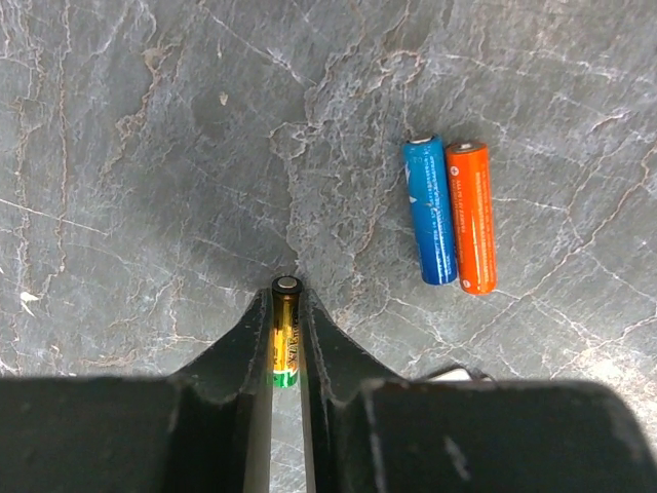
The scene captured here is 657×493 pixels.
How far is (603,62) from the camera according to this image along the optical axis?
10.9cm

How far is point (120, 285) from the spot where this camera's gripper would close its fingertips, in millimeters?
66

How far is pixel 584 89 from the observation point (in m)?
0.112

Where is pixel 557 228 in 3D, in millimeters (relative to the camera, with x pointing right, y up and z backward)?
(64, 5, -129)

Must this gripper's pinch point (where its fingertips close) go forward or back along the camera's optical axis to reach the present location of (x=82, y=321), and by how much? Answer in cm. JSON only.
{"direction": "forward", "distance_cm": 2.5}

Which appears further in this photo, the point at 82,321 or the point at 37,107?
the point at 82,321

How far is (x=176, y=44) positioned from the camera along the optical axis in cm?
11.9

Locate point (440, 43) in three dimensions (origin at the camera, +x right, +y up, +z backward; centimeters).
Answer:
(2.7, 5.0, -11.1)

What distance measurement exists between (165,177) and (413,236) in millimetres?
80

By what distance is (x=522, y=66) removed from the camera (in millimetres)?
112

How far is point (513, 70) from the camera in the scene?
4.43 inches

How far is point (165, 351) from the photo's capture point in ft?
0.572

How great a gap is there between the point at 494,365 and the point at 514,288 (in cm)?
3.1

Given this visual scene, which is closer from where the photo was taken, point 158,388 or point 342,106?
point 158,388

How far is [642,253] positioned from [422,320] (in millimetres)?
64

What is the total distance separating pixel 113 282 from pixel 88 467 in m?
0.148

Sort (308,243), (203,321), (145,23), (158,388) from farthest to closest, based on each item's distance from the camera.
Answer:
(203,321) → (308,243) → (145,23) → (158,388)

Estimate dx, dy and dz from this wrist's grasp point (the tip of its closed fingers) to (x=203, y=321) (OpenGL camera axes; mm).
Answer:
(-33, -11, -15)

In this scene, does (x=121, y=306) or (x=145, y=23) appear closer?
(x=145, y=23)

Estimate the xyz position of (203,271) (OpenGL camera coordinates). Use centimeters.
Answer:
(-4.4, -0.9, -15.3)

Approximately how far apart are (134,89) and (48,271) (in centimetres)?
8.5

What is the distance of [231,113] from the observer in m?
0.126

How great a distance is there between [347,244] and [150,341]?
0.092 m

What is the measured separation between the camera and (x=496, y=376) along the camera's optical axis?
15.7 centimetres

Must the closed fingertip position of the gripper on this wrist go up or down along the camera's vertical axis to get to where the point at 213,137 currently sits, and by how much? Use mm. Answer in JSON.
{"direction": "up", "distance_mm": 50}

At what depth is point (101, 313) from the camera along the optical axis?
0.556 feet

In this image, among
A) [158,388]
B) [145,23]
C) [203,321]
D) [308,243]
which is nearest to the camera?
[158,388]
